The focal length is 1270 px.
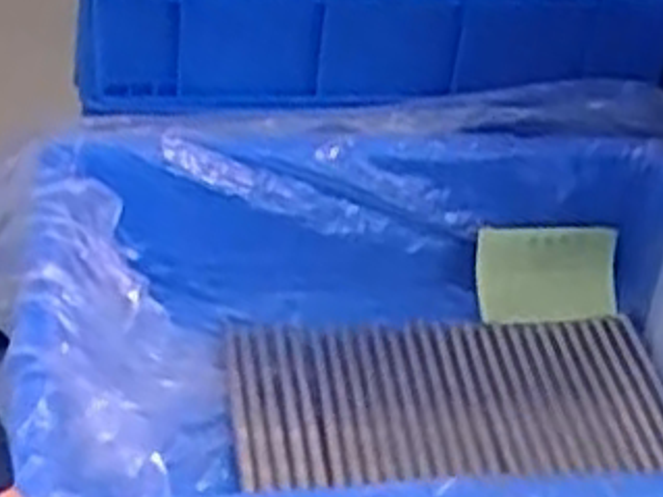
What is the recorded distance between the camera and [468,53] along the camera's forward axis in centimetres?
82.5

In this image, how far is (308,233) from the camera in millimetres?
821

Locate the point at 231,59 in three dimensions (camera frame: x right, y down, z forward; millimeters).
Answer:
(-64, -122, 813)

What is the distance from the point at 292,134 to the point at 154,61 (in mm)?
108

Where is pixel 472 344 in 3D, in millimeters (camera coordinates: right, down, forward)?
(90, 61, 817)

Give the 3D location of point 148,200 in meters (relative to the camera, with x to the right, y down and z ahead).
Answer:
(-0.111, -0.029, 0.774)

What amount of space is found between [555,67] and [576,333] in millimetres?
177

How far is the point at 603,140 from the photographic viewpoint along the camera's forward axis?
83.3 centimetres

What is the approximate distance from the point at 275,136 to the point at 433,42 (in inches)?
4.71

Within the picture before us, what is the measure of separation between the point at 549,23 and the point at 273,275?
24.4 centimetres

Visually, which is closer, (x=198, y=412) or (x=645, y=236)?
(x=198, y=412)

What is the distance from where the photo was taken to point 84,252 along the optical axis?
0.714 m

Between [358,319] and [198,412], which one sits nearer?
[198,412]

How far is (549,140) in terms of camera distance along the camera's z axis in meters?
0.844

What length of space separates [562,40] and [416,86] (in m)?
0.100

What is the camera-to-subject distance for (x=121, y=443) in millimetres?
644

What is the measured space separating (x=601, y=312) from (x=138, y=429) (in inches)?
13.19

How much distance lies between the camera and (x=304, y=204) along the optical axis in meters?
0.806

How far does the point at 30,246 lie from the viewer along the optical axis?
2.331 ft

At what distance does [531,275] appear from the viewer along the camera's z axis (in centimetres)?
84.2

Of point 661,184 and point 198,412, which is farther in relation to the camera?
point 661,184
